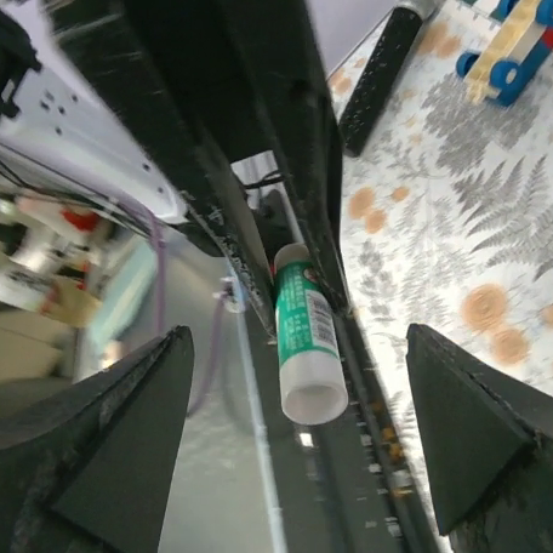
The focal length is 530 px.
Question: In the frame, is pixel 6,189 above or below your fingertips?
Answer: Above.

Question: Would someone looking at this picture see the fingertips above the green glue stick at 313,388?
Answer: Yes.

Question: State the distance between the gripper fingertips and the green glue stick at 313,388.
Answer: 17 mm.

